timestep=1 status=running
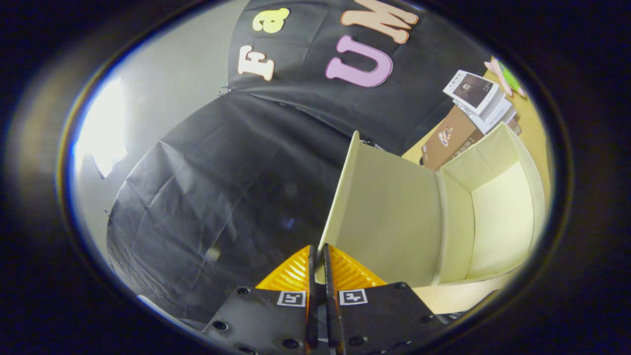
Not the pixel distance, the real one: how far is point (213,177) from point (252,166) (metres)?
0.191
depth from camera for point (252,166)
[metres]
0.679
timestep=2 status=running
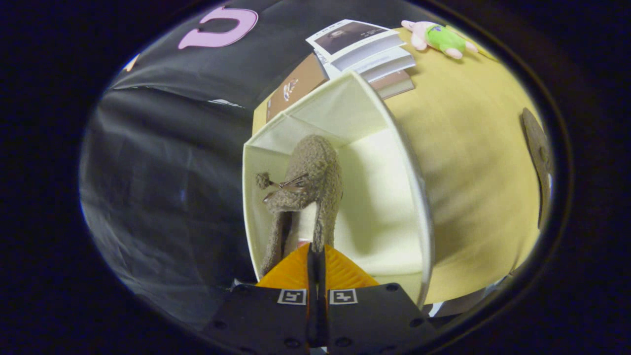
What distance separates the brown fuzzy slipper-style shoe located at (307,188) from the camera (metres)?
0.133
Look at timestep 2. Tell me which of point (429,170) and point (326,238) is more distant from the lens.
point (429,170)
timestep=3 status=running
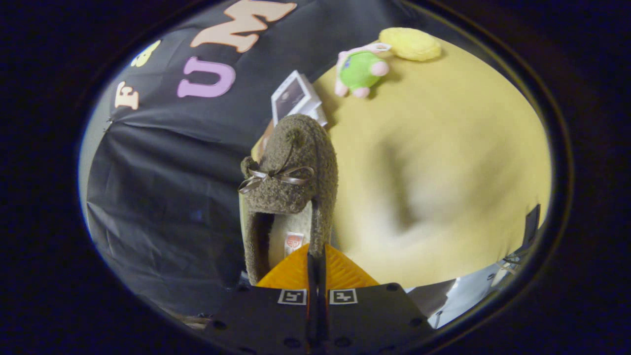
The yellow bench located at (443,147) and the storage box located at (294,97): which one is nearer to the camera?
yellow bench
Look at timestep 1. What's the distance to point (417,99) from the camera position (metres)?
0.622
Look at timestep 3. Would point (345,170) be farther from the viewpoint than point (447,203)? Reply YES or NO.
YES.
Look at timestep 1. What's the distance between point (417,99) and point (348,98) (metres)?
0.392
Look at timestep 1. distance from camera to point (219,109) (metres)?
0.786
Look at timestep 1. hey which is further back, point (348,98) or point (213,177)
point (348,98)
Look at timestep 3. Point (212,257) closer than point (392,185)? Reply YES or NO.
NO.
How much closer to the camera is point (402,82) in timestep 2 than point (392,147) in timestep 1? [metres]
0.729
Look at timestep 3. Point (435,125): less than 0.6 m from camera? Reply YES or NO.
YES.
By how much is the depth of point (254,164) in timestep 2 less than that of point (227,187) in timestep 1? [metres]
0.348
